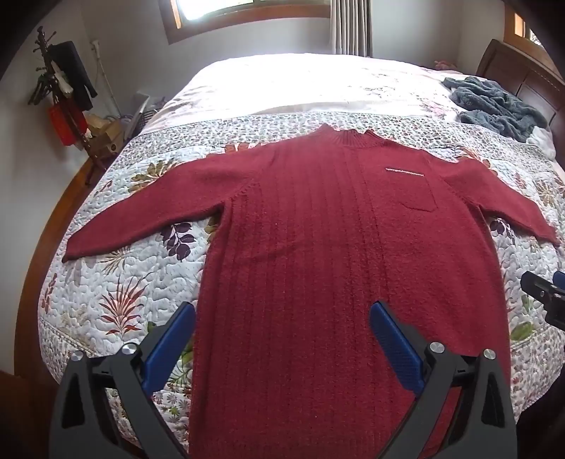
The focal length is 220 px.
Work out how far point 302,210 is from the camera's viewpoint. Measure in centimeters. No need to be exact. 31
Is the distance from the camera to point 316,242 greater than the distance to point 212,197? Nope.
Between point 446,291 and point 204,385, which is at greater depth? point 446,291
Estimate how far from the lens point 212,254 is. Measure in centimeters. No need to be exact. 27
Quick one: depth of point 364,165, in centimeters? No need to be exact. 37
